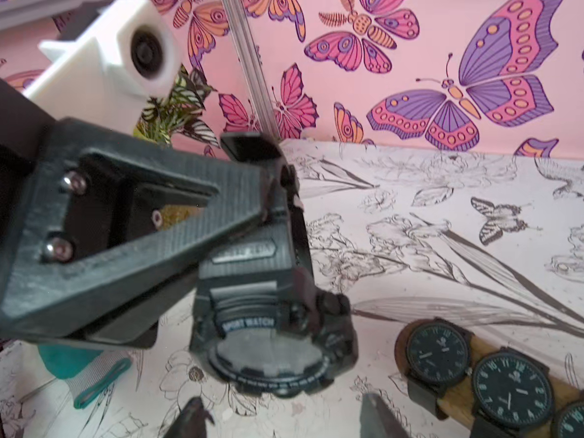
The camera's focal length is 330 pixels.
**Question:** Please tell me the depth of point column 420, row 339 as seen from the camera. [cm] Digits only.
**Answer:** 23.4

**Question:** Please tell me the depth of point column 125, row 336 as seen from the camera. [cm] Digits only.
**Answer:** 11.9

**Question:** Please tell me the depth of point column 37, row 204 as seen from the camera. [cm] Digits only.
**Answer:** 10.2

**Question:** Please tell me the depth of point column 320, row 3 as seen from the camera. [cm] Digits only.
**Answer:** 64.8

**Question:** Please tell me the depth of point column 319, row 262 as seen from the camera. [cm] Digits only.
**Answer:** 45.9

